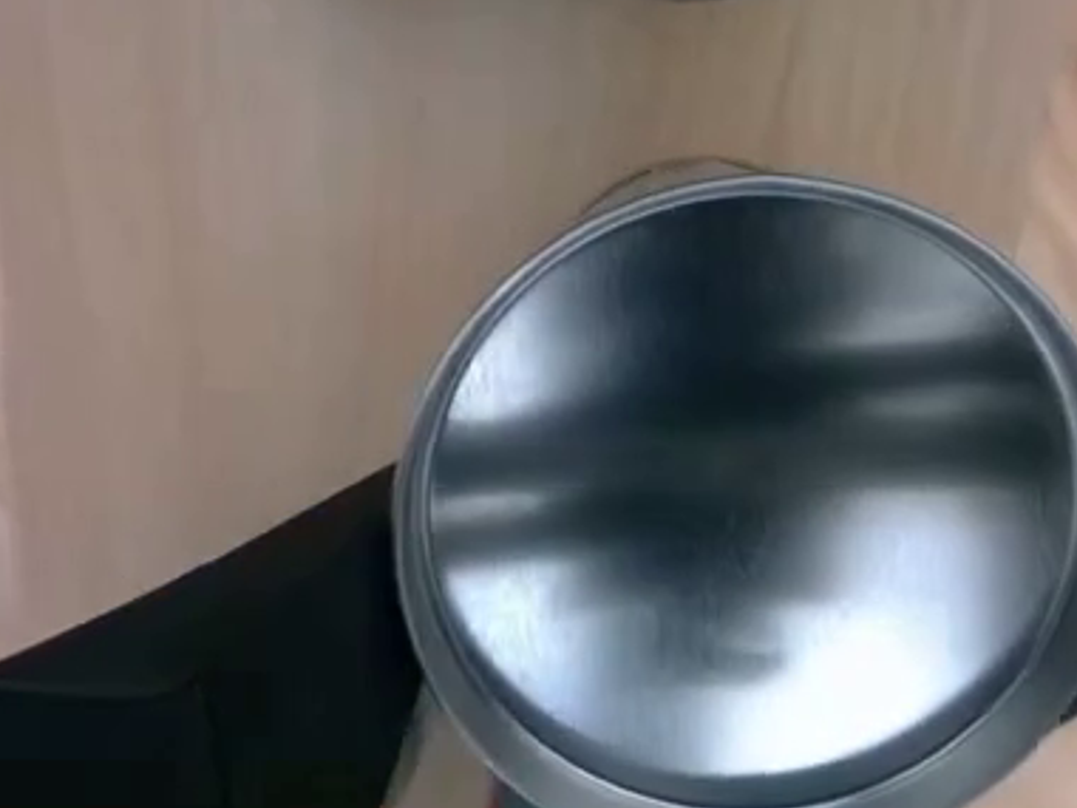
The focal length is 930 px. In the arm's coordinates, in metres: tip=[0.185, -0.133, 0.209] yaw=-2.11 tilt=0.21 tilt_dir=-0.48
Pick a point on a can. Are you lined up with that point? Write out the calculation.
Can: pixel (752, 506)
Going straight down, the gripper lands at: (760, 482)
Offset right in the image ~ -0.003 m
Offset up in the image ~ 0.005 m (as if seen from straight overhead; perspective puts the point's pixel below the landing spot)
Image right, in the arm's axes = (cos(yaw), sin(yaw)) = (cos(-2.11), sin(-2.11)) = (-0.513, -0.858)
Image up, in the arm's axes = (-sin(yaw), cos(yaw)) = (0.858, -0.513)
Move = offset right * image right + offset up * image up = -0.003 * (-0.513, -0.858) + 0.005 * (0.858, -0.513) = (0.006, 0.000) m
New position = tip + move = (0.185, -0.133) + (0.006, 0.000) = (0.191, -0.133) m
Distance to move = sqrt(0.006**2 + 0.000**2) = 0.006 m
Lined up (within 0.02 m)? 0.006 < 0.02, so yes
